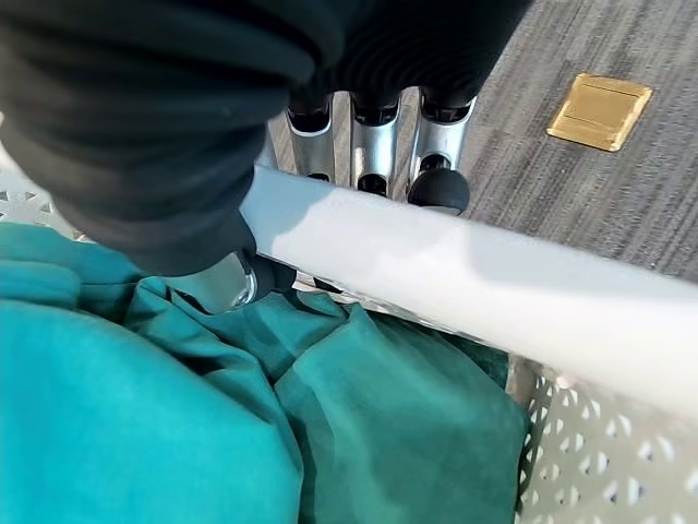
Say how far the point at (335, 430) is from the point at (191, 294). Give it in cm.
Roughly 7.7cm.
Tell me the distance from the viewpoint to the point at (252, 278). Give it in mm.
Depth: 97mm.
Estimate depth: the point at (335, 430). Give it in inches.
About 5.1in from the camera.
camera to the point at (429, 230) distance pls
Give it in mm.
I'd estimate 79mm.
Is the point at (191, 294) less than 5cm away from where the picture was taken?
No
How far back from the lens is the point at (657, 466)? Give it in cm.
It's 7.7cm away.
